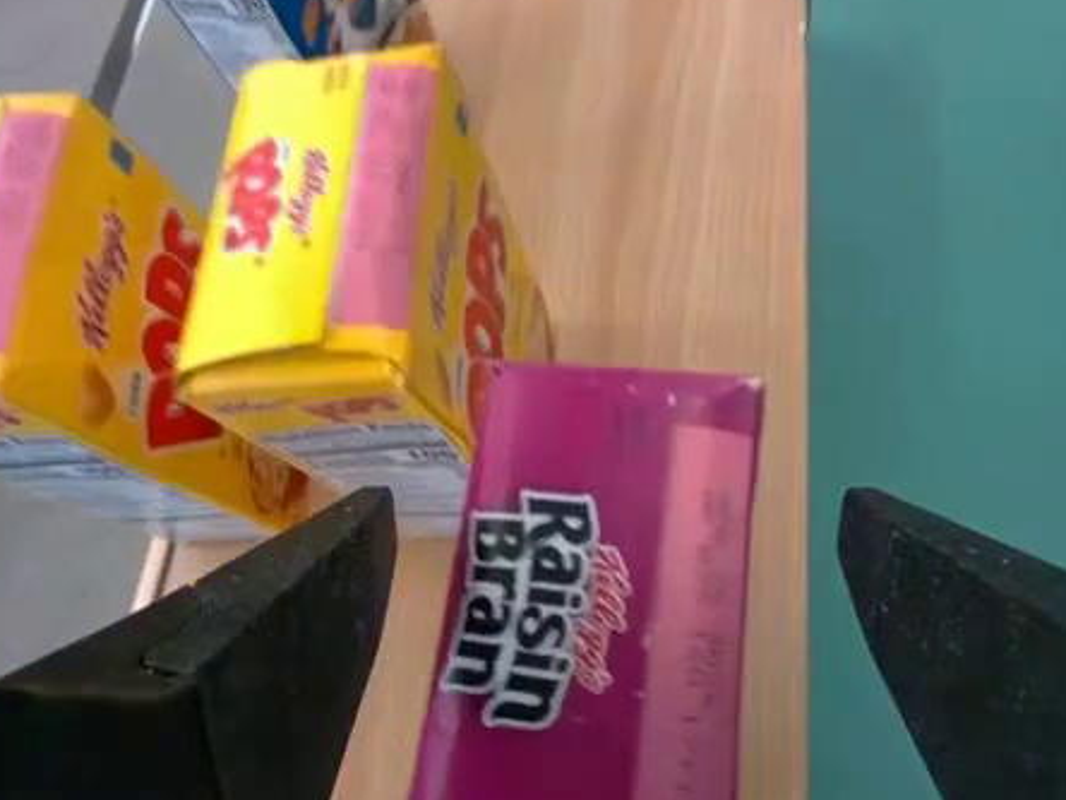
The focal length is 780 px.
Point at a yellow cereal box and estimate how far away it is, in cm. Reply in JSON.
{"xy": [1, 339], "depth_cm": 14.1}
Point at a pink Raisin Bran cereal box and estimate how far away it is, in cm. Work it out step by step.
Location: (582, 717)
Endpoints: (452, 584), (741, 603)
Apparent size = √((741 - 452)² + (603 - 584)²) = 290 px
Actual size ≈ 3.9 cm
Distance from the camera = focal length × actual size / apparent size = 780 × 3.9 / 290 = 10.5 cm
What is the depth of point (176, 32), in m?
1.702
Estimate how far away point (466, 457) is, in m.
0.159
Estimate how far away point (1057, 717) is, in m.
0.067
